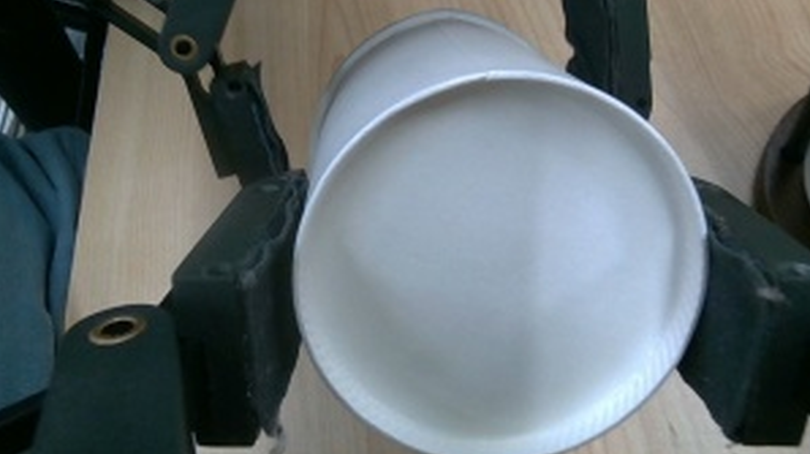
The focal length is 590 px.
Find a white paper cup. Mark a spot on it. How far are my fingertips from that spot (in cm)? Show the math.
Where the fingertips would meet: pixel (475, 216), depth ≈ 11.2 cm
White paper cup: pixel (498, 259), depth ≈ 7.9 cm
Ahead = object depth - fingertip depth = 7.9 - 11.2 = -3.3 cm
Right of the fingertips ≈ 0.1 cm
Down from the fingertips ≈ 0.4 cm
Straight-line distance = sqrt(ahead^2 + right^2 + down^2) = sqrt((-3.3)^2 + 0.1^2 + 0.4^2) = 3.3 cm
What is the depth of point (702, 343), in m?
0.082
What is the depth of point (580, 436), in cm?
8.0
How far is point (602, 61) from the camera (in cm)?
14.1
